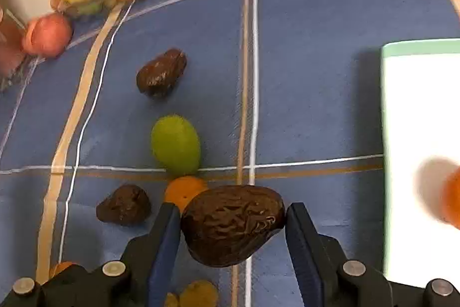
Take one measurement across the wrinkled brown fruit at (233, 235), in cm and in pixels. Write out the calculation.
Real size ~ 3.4 cm
Edges: (233, 184), (233, 265)
Size in pixels = 265 - 184 = 81 px
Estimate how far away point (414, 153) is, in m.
0.172
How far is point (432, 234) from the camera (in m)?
0.146
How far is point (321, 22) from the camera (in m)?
0.248
